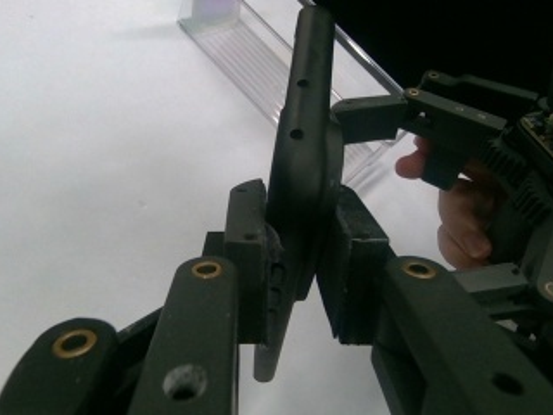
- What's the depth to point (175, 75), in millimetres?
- Approximately 352 millimetres
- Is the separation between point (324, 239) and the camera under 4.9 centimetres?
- No
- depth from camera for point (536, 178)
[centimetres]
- Approximately 16.8 centimetres
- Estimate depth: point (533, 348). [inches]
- Approximately 2.6 inches
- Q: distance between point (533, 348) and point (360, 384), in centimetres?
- Approximately 23.8 centimetres
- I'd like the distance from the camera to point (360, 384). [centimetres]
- Approximately 27.7 centimetres
